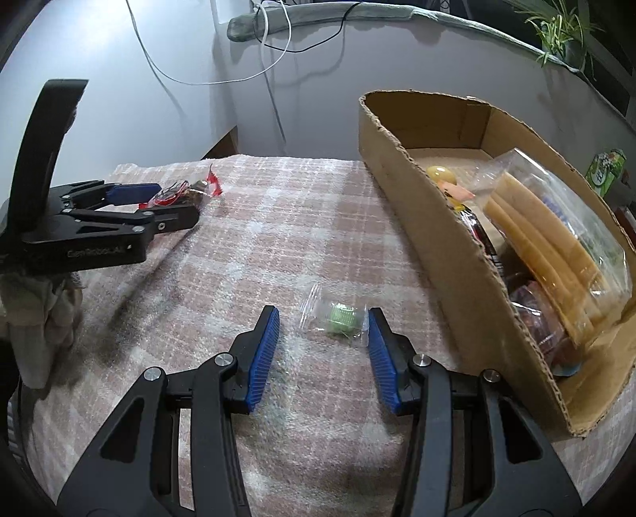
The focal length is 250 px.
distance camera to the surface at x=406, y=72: 40.5 centimetres
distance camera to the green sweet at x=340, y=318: 12.4 centimetres
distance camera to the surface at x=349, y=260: 14.7 centimetres
